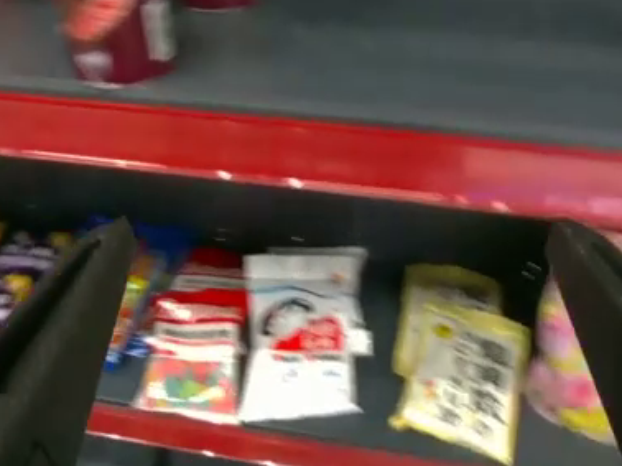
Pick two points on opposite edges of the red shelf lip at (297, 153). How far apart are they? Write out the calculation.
True span ≈ 4.0 cm
Edges: (294, 186), (301, 121)
Span in pixels = √((301 - 294)² + (186 - 121)²) = 65 px
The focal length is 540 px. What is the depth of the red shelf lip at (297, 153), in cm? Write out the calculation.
Depth = focal length × true span / span in pixels = 540 × 4.0 / 65 = 33.2 cm
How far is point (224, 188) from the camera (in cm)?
78.6
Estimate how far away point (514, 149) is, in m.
0.305
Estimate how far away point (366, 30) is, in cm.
41.8
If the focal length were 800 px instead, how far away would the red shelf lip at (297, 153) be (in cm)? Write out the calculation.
Depth = focal length × true span / span in pixels = 800 × 4.0 / 65 = 49.2 cm
